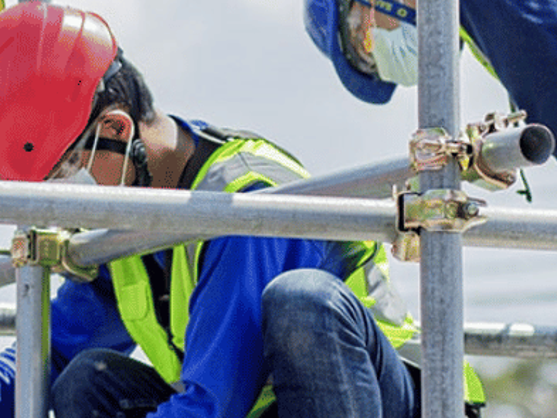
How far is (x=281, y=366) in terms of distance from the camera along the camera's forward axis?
8.81 m

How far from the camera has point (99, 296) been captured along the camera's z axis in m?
10.9

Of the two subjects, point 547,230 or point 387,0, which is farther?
point 387,0

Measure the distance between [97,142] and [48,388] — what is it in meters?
0.53

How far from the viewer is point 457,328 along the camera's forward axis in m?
7.37

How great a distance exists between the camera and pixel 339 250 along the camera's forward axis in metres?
9.80

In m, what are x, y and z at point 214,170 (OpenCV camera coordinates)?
(-0.13, -0.08, 9.87)

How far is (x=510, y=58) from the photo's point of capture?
30.1 feet

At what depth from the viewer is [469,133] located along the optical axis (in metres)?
7.47

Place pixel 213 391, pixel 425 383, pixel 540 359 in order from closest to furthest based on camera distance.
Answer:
pixel 425 383
pixel 213 391
pixel 540 359

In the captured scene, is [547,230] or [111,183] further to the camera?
[111,183]

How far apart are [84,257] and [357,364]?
1.25 metres

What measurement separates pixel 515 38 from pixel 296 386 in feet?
2.81

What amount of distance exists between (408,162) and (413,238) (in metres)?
0.72

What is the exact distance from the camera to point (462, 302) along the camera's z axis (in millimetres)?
7427

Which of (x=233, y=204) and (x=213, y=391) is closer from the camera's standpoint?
(x=233, y=204)

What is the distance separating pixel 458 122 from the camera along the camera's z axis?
7509 mm

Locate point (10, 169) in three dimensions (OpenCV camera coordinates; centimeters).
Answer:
(-56, -8, 995)

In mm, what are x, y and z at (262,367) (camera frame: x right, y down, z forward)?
(-30, 303, 9087)

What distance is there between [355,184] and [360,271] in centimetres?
133

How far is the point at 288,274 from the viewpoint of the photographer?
8.81 meters

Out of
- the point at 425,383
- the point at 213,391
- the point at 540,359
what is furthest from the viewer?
the point at 540,359

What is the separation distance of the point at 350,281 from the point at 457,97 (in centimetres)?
236
